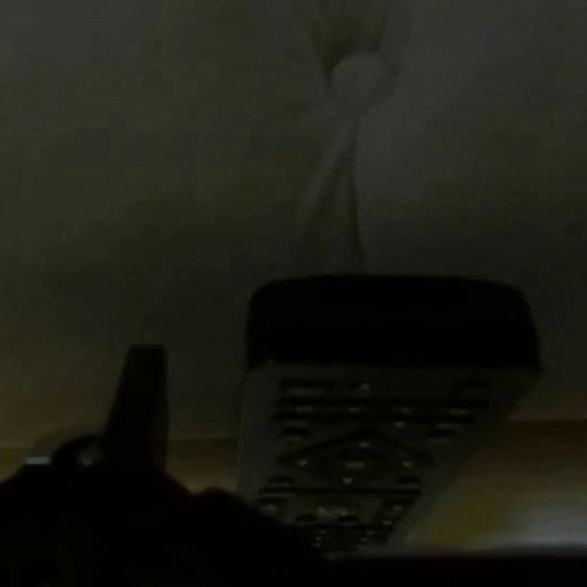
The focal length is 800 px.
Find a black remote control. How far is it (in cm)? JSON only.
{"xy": [390, 357], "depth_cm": 14.2}
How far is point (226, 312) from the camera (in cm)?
21.9
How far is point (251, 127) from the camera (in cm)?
23.0
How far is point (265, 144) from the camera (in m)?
0.228
